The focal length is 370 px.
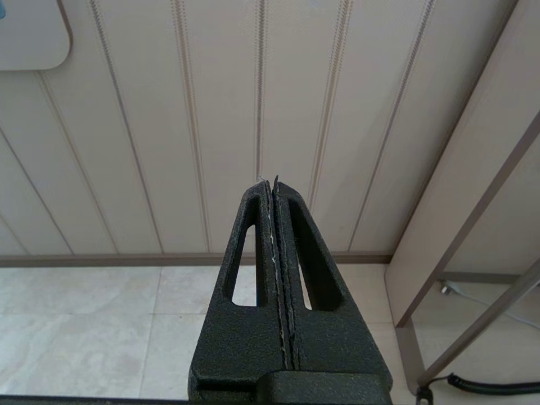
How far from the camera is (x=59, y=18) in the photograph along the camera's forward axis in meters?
0.52

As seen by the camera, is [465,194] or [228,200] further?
[228,200]

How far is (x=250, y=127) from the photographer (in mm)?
693

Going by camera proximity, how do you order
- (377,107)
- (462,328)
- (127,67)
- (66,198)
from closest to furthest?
(127,67)
(377,107)
(66,198)
(462,328)

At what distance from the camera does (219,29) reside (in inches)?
22.08

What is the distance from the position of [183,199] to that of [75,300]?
0.39 m

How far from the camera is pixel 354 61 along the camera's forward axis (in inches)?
24.15

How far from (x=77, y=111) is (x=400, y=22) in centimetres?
55.3

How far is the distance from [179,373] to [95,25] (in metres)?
0.69

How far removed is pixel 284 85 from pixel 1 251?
848 millimetres

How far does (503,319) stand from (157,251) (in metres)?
0.87

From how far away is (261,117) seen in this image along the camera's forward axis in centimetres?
68.0

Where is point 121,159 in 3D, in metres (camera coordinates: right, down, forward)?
(-0.299, -0.087, 0.728)

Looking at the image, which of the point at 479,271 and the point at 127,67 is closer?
the point at 127,67

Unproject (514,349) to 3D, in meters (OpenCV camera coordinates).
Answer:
(0.551, 0.334, 0.890)

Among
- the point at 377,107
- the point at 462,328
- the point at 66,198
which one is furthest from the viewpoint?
the point at 462,328

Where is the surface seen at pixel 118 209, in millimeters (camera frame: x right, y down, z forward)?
(-350, 16, 833)

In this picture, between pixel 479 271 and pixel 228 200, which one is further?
pixel 479 271

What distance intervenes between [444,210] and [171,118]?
1.745 ft

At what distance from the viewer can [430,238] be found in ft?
2.54

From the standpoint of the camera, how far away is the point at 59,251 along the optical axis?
36.76 inches

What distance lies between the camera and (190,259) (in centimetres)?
97.7

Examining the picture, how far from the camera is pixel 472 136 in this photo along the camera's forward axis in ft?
2.11
